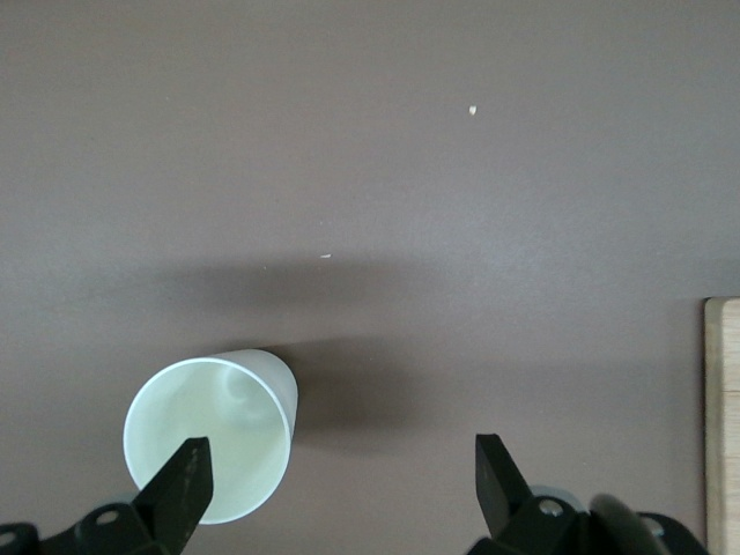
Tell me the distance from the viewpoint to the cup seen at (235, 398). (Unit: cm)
approx. 28.4cm

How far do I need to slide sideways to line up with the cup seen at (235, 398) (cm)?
7.6cm left

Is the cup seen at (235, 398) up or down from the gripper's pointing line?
down

